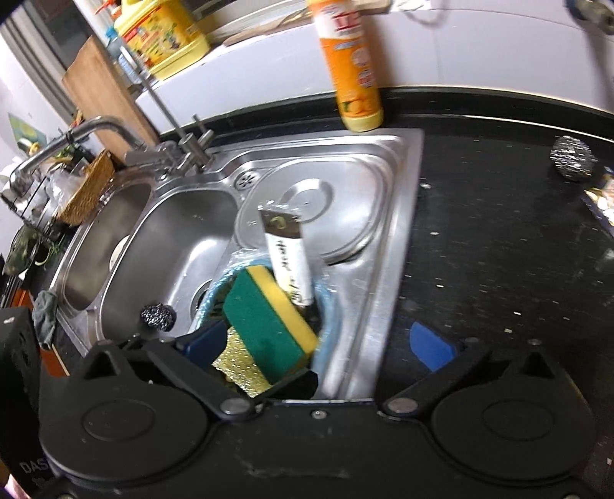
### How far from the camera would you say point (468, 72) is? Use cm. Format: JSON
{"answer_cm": 28.8}

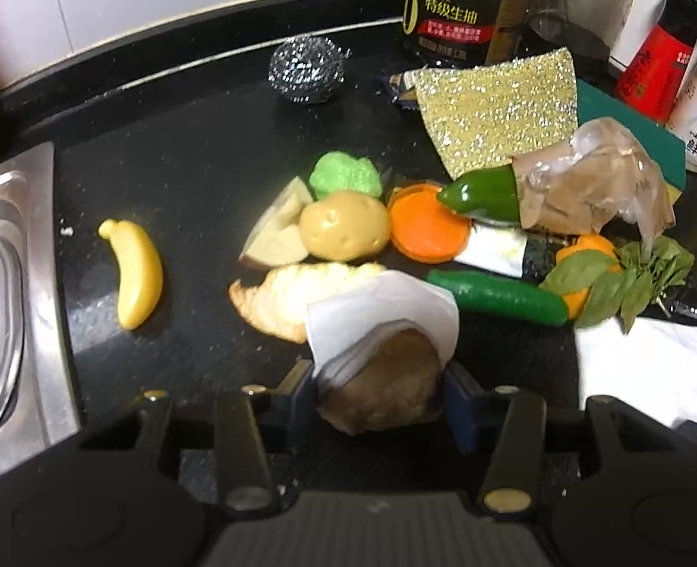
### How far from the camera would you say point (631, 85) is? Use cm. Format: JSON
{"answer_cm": 28.5}

